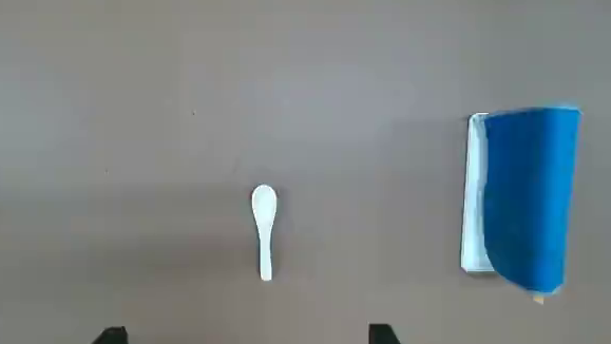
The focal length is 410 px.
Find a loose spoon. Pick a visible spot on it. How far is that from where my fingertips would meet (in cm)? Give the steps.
Where the fingertips would meet: at (252, 327), depth ≈ 15.6 cm
Loose spoon: at (264, 229), depth ≈ 60.4 cm
Ahead = object depth - fingertip depth = 60.4 - 15.6 = 44.8 cm
Right of the fingertips ≈ -0.7 cm
Down from the fingertips ≈ 1.2 cm
Distance = √(ahead² + right² + down²) = √(44.8² + (-0.7)² + 1.2²) = 44.8 cm
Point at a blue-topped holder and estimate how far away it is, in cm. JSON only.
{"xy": [527, 198], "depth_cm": 52.0}
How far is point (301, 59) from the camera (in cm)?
59.3
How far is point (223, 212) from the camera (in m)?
0.61
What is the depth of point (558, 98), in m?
0.60
